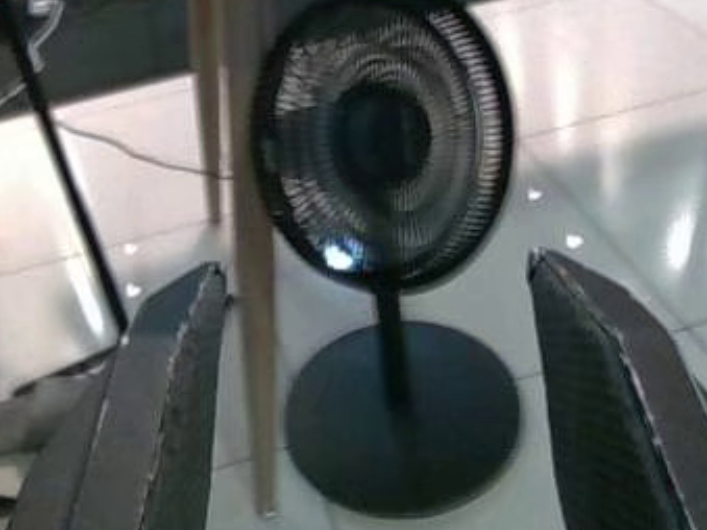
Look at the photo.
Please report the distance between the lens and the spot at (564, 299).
It's 10.2 cm away.
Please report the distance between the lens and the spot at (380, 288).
It's 84.3 cm away.
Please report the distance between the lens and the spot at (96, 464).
It's 7.2 cm away.
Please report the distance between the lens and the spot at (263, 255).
It's 86.5 cm away.
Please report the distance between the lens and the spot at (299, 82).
It's 78.1 cm away.
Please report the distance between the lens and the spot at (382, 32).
It's 80.9 cm away.
